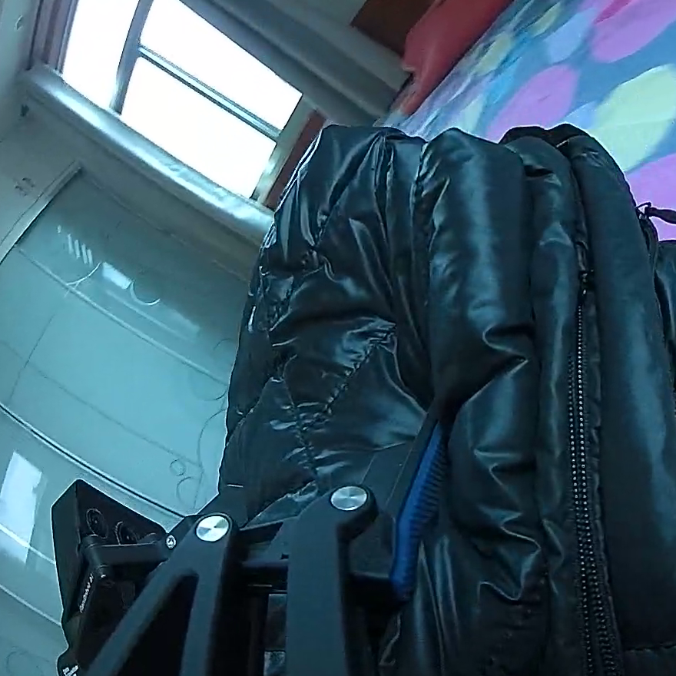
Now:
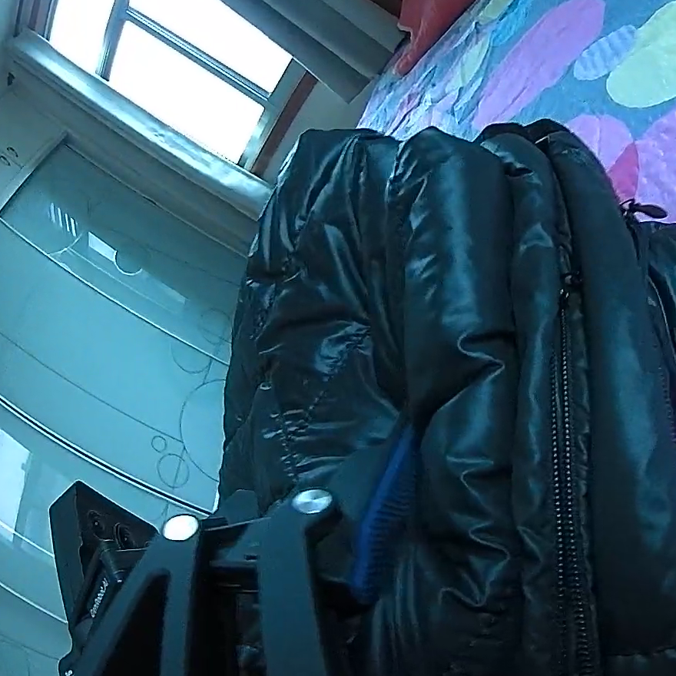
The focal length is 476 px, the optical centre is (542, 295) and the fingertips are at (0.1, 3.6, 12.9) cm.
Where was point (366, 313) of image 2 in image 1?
[390, 310]
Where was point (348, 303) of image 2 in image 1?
[373, 299]
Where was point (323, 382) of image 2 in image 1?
[344, 376]
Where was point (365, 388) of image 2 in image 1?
[389, 383]
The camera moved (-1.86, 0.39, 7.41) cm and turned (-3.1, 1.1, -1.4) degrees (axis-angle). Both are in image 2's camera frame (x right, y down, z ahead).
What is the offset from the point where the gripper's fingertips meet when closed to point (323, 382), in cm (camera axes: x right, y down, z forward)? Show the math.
Match in image 1: (344, 376)
Lens distortion: too large to triangulate
Estimated depth ~ 11.9 cm
Right of the camera ~ -6.0 cm
Down from the camera ~ 2.4 cm
From the fingertips = (right, down, depth) - fingertips = (-6.0, 2.4, 11.9) - (0.1, 3.6, 12.9) = (-6.1, -1.2, -1.0) cm
Would the fingertips close on that exact spot? no
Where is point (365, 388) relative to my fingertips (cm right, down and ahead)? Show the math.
Match in image 1: (389, 383)
Lens distortion: too large to triangulate
Estimated depth ~ 11.6 cm
Right of the camera ~ -4.6 cm
Down from the camera ~ 2.4 cm
From the fingertips = (right, down, depth) - fingertips = (-4.6, 2.4, 11.6) - (0.1, 3.6, 12.9) = (-4.7, -1.2, -1.3) cm
Would the fingertips close on that exact spot? maybe
